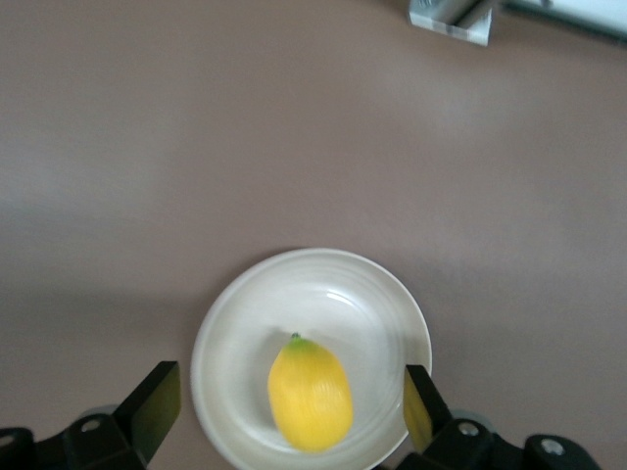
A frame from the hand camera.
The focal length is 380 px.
Question: distance from camera to the lemon at column 310, row 397? (in metres) Roughly is fine.
Answer: 0.26

Question: Checking: how far is the beige plate at column 226, row 343 from the lemon at column 310, row 397? (in metres) Roughly is fine.
Answer: 0.08

Question: From the camera, how far is pixel column 170, row 175? (in metres) Roughly is fine.
Answer: 0.31

Question: Depth to the beige plate at column 226, row 343, please. (in metres) Roughly is fine.
Answer: 0.31

Question: Checking: how far is pixel column 107, row 367 from my camera right now? (in metres) Roughly is fine.
Answer: 0.30

